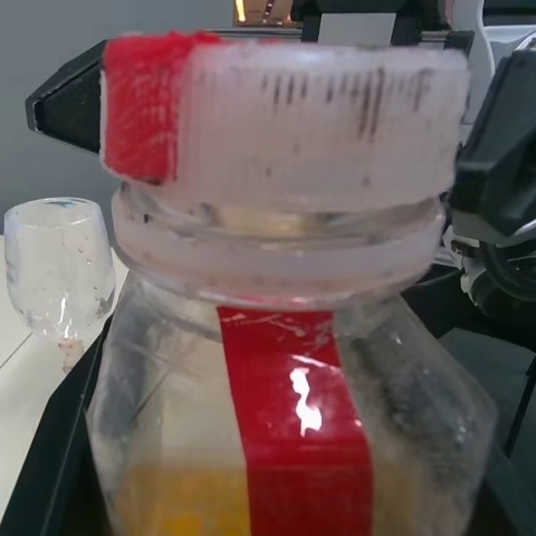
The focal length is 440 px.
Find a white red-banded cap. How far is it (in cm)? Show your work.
Position in the image: (251, 123)
Edges: (277, 209), (288, 43)
Size in pixels = √((288 − 277)² + (209 − 43)²) = 166 px
True size ≈ 2.2 cm
Depth = focal length × true size ÷ size in pixels = 440 × 2.2 ÷ 166 = 5.8 cm
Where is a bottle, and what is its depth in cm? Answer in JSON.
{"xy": [316, 203], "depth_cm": 6.2}
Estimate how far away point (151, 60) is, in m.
0.061
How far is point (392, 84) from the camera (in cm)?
5.6
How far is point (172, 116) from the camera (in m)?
0.061
